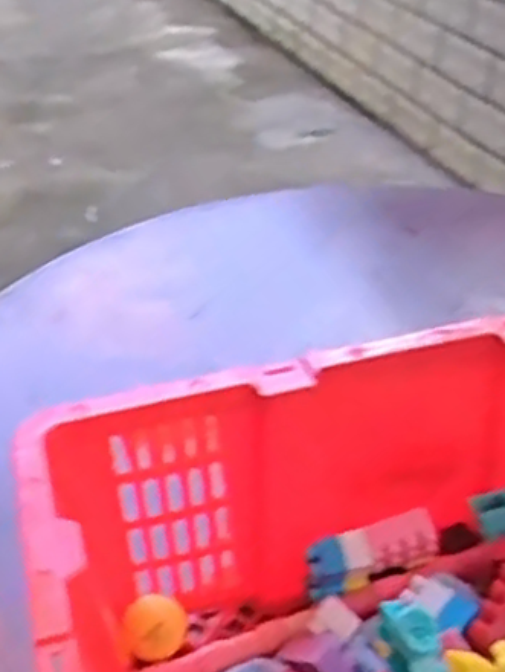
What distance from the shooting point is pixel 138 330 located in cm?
85.5

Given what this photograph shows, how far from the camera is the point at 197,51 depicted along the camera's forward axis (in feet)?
8.469

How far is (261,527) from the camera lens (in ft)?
1.989

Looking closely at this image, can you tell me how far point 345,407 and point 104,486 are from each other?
15.2 centimetres

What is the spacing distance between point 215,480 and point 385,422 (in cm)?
10.9

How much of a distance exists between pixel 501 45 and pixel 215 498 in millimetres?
1445

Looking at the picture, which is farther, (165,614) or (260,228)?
(260,228)

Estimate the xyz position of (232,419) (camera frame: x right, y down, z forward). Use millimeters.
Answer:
(-13, 49, 564)

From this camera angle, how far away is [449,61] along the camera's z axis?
1948mm

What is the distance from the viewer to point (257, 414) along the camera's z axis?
1.850 feet

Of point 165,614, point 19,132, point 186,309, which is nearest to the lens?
point 165,614

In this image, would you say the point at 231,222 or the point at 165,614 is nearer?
the point at 165,614

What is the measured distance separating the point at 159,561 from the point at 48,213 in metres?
1.635

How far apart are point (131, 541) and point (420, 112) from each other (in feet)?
5.445

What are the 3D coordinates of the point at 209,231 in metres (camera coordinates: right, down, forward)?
(-0.043, -0.103, 0.930)

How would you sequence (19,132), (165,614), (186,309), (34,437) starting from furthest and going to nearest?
(19,132) → (186,309) → (165,614) → (34,437)

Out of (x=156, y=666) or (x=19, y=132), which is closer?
(x=156, y=666)

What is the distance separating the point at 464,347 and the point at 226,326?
0.340 m

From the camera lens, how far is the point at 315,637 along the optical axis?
0.560 m

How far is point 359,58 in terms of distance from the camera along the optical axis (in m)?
2.245

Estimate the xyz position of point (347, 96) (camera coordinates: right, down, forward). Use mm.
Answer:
(219, -564, 2268)

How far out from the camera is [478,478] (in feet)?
2.090

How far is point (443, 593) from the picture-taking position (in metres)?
0.561
